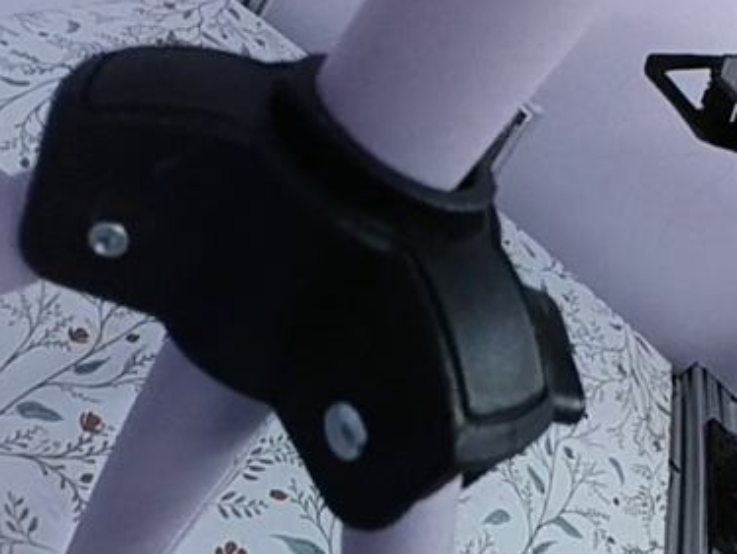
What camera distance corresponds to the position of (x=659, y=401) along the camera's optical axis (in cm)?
64.1

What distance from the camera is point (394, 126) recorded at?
63 mm

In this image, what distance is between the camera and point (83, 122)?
2.42 inches

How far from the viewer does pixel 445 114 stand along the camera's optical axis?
62mm

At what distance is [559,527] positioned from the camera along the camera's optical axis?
16.80 inches

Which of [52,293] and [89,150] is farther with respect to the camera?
[52,293]

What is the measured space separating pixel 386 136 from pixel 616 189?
746 millimetres

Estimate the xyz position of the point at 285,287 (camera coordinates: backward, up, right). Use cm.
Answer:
(-6.8, -0.1, -0.8)

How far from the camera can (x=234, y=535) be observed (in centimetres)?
30.2

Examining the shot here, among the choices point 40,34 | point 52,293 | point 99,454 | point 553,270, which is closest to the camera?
point 99,454

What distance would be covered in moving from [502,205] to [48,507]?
0.656 m

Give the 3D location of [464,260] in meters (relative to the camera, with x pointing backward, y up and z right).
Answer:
(-0.065, 0.002, 0.009)

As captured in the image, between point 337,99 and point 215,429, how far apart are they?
0.182 ft

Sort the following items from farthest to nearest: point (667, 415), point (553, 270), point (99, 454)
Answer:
point (553, 270)
point (667, 415)
point (99, 454)

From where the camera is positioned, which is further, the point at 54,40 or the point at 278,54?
the point at 278,54

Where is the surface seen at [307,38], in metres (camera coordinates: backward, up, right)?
(-0.821, 0.305, -0.080)

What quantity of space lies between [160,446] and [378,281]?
59mm

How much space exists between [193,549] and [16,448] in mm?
94

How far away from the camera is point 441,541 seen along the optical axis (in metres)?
0.070

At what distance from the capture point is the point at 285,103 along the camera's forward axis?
0.064 m

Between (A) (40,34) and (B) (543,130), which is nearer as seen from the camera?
(A) (40,34)

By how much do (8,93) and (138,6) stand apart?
237 mm

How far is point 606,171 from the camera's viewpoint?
2.432 feet
